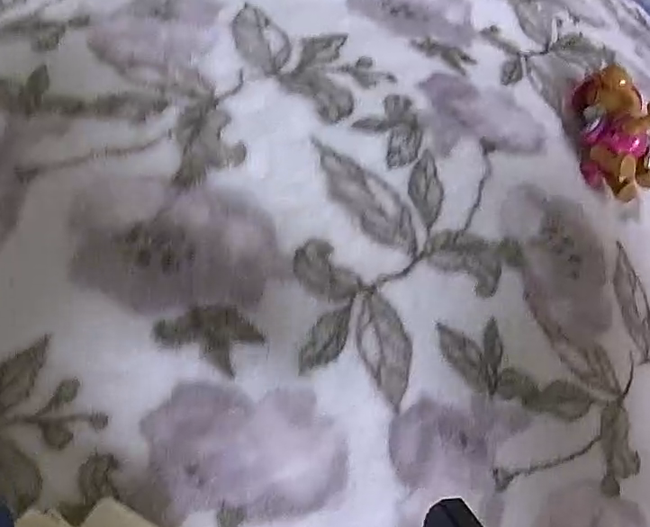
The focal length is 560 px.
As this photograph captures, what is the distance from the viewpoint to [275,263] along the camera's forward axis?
19.8 cm

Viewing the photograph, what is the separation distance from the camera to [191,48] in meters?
0.231

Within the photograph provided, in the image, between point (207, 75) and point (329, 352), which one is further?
point (207, 75)

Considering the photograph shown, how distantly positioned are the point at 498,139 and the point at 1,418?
0.245 metres

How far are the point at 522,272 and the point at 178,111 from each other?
0.158m

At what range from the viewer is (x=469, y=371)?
0.203 m

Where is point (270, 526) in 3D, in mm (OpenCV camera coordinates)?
(-15, 83, 160)

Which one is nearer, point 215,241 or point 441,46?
point 215,241

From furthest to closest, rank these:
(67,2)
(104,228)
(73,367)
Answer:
(67,2) → (104,228) → (73,367)

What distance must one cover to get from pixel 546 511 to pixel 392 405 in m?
0.080

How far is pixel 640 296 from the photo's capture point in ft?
0.822

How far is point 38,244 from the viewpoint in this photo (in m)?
0.176

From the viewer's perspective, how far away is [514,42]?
0.995 ft

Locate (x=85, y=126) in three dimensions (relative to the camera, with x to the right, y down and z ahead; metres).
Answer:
(-0.092, -0.057, 0.200)

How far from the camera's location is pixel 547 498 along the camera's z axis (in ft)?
0.631

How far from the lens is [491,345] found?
0.211m

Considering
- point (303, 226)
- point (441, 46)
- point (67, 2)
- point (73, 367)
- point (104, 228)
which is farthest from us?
point (441, 46)

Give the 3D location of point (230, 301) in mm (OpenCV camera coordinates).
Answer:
(-32, 13, 187)

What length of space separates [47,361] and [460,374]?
14.7cm

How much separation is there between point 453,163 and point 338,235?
7.2 cm

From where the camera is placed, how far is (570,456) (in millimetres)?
203

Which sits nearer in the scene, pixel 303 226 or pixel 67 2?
pixel 303 226

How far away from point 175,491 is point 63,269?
0.085 metres
